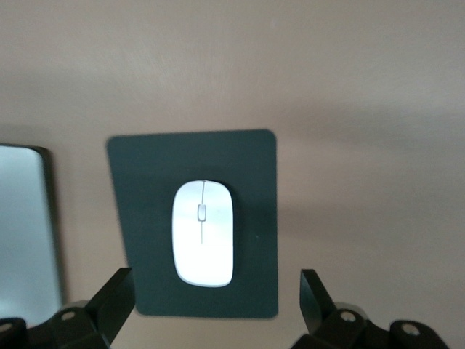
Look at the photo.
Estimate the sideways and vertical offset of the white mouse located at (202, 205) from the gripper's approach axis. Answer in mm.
19 mm left, 29 mm up.

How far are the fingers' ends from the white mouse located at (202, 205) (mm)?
101 mm.

